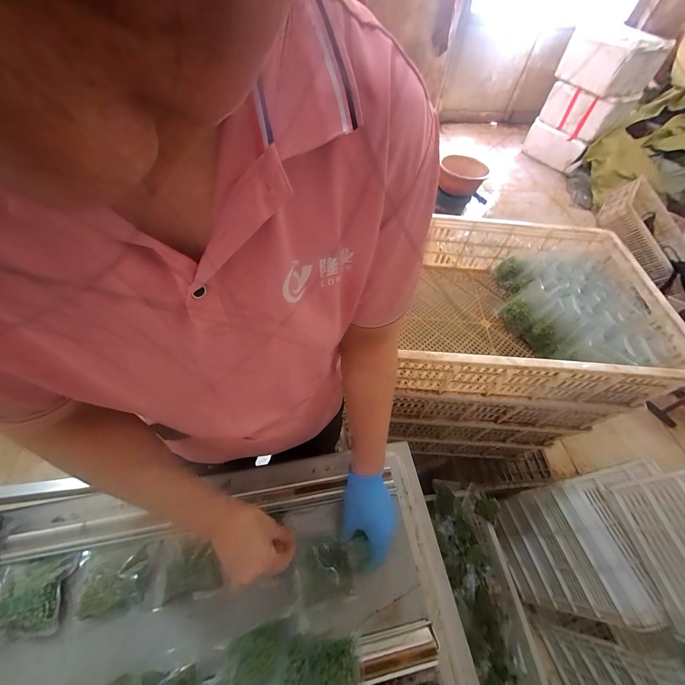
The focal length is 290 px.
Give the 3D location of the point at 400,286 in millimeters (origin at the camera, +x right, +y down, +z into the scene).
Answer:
(65, -62, 331)

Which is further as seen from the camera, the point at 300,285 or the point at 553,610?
the point at 553,610

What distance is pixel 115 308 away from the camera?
215 mm

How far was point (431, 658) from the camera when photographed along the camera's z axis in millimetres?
419

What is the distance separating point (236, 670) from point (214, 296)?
41.8 cm

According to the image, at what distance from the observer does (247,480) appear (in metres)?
0.561

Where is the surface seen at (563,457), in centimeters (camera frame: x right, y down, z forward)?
(115.6, 60.4, 154.5)

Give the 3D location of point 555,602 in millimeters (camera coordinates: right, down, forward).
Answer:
(677, 825, 935)

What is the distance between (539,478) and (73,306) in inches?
53.00

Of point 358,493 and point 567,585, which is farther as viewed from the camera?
point 567,585

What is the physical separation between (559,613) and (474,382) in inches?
36.36

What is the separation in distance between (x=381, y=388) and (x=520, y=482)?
3.302 ft

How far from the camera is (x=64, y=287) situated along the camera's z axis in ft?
0.645

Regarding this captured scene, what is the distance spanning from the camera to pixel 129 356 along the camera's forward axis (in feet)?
0.792

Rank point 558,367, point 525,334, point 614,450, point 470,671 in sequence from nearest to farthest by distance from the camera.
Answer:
point 470,671, point 558,367, point 525,334, point 614,450

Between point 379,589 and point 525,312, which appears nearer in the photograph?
point 379,589

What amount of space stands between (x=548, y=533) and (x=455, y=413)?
0.563 metres

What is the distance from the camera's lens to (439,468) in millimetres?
1092

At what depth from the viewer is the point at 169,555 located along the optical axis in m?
0.454

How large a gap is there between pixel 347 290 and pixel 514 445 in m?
0.949

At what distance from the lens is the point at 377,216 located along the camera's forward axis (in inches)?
9.20

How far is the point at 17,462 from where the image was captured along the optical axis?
1338mm

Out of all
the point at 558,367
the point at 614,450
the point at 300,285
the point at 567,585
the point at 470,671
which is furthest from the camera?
the point at 614,450
